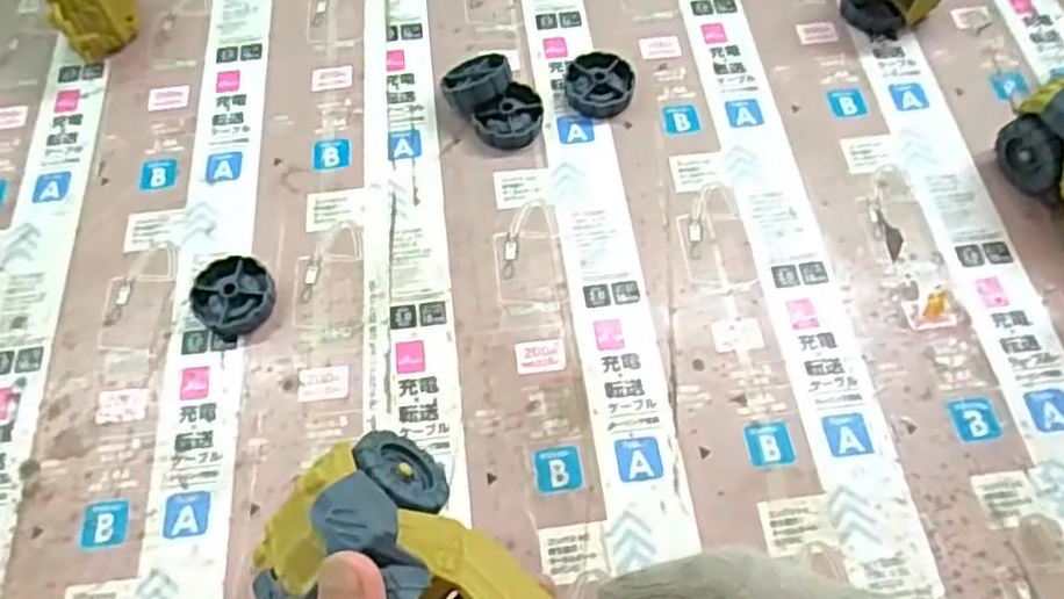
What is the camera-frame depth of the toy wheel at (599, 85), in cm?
46.1
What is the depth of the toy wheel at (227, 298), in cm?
40.0
